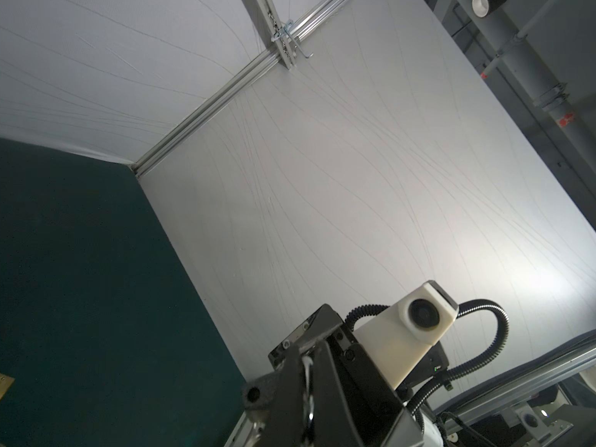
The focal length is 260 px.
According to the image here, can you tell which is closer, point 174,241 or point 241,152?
point 241,152

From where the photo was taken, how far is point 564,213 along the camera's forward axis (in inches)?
23.73

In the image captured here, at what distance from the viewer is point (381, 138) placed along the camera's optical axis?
2.274 ft

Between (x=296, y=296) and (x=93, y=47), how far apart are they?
68.8 centimetres

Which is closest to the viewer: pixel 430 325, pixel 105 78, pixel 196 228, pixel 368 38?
pixel 430 325

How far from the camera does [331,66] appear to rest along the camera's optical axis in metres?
0.720

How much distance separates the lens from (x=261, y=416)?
180 mm

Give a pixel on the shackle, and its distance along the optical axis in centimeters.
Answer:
[308, 375], 8.3 centimeters

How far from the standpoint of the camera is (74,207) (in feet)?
1.858

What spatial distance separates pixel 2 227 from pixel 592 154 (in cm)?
298.6

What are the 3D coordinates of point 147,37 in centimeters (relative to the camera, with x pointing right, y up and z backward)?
(-30.4, 35.3, -51.7)

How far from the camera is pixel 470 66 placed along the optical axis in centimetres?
63.9

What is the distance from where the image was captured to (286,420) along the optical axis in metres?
0.064

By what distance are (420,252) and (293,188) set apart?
1.258ft

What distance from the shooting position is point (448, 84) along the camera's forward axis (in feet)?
2.138

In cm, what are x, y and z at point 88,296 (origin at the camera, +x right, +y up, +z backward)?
(-39.0, -12.7, -49.6)

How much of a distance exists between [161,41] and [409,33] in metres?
0.615

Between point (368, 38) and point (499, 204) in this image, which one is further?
point (368, 38)
